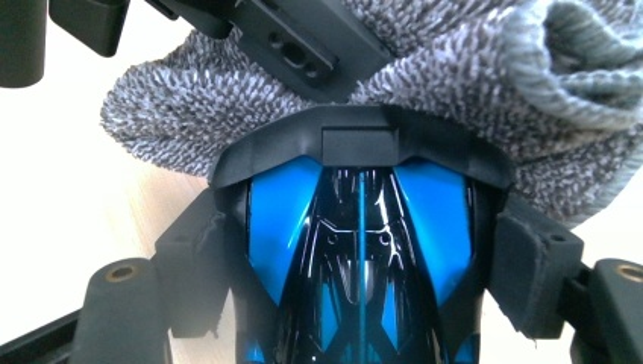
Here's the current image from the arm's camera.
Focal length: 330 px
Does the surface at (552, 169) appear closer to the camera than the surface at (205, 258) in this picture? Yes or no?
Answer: no
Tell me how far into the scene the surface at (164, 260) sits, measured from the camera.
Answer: 62 mm
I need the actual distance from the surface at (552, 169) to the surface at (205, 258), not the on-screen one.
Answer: 91 mm
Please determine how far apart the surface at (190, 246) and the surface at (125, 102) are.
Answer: 55 mm
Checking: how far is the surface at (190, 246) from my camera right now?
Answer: 61 mm
